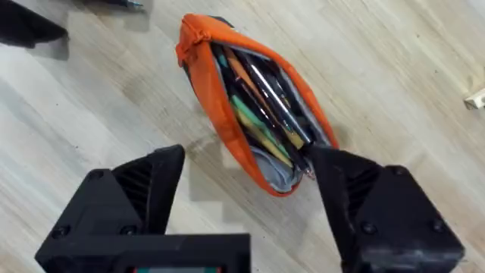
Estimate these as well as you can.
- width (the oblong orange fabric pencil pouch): 99 millimetres
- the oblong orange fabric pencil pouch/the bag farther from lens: the oblong orange fabric pencil pouch
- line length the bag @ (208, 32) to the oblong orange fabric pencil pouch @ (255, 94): 89 millimetres
